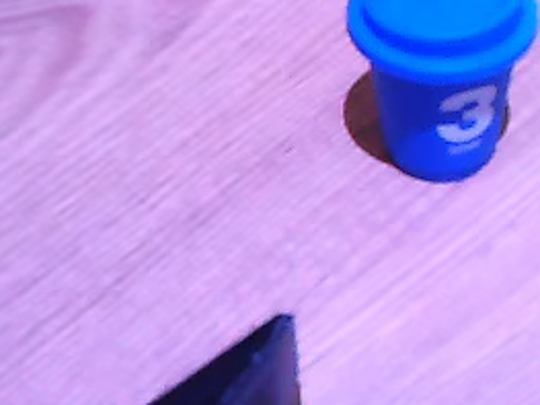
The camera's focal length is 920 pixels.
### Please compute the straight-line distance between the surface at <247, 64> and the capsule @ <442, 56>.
roughly 7.2 centimeters

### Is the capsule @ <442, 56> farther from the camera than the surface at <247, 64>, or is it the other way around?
the surface at <247, 64>

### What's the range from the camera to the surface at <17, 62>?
roughly 23.4 centimeters

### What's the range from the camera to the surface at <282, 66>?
roughly 22.3 centimeters

